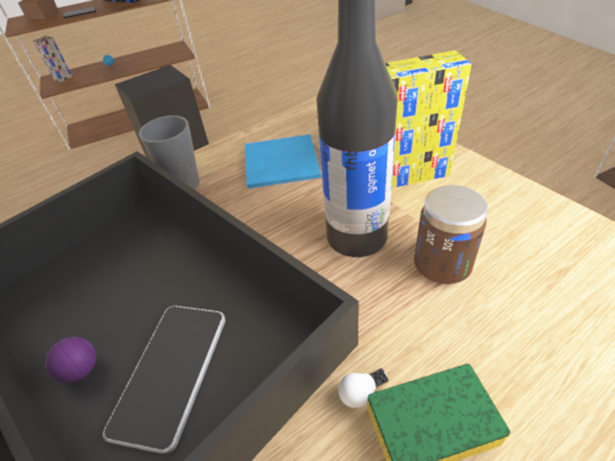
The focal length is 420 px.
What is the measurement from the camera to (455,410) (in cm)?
33.7

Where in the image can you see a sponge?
(437, 418)

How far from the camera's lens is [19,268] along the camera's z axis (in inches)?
20.10

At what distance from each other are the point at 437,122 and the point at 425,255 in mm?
184

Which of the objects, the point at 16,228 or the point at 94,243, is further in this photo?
the point at 94,243

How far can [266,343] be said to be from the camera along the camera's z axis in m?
0.423

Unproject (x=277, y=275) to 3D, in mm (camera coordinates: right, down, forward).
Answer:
(-32, 47, 439)

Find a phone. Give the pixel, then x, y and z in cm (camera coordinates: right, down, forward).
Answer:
[165,381], at (-13.4, 14.3, 39.4)

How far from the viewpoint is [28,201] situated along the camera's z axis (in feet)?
6.501

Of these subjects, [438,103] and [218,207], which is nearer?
[218,207]

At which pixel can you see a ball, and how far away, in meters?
(70, 360), 0.386 meters

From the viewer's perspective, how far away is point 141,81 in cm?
167.6

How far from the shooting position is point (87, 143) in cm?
230.3

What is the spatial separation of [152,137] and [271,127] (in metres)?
0.214

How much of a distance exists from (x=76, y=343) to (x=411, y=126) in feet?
1.433

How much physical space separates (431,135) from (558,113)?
200.4 cm

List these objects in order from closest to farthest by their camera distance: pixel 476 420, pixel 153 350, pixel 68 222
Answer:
pixel 476 420
pixel 153 350
pixel 68 222

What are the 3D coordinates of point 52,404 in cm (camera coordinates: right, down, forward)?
(-24.2, 16.5, 39.6)

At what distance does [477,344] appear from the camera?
406 mm

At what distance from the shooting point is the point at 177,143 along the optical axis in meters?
0.547

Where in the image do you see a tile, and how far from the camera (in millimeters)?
(281, 161), 634 millimeters
